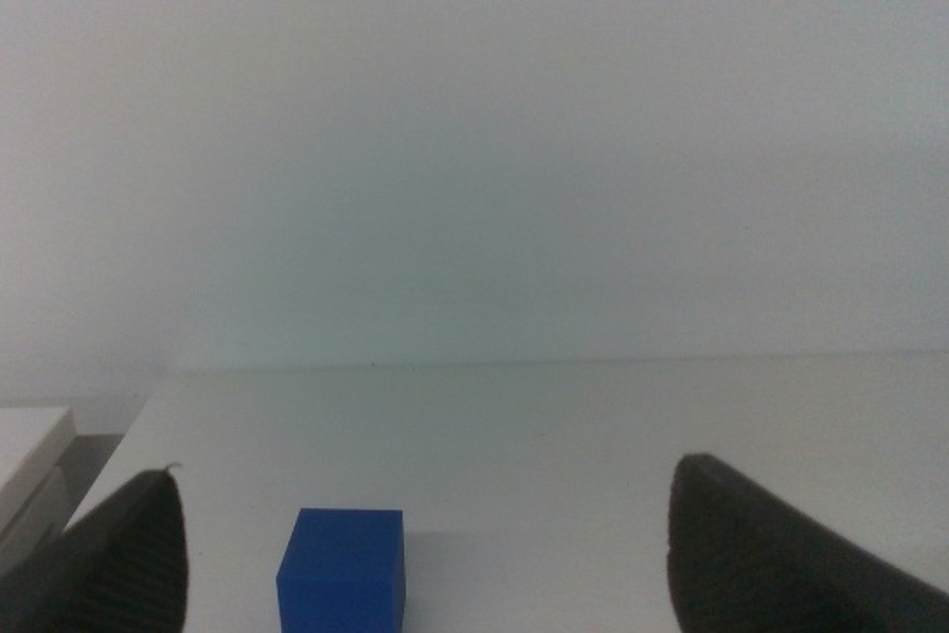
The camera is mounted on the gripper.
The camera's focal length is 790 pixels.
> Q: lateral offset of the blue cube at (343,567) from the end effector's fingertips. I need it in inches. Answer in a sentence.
In the left-right direction, the blue cube at (343,567) is displaced from the claw by 1.1 in left.
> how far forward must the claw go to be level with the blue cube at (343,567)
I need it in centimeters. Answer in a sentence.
The fingertips would draw level with the blue cube at (343,567) after a forward move of 17.6 cm.
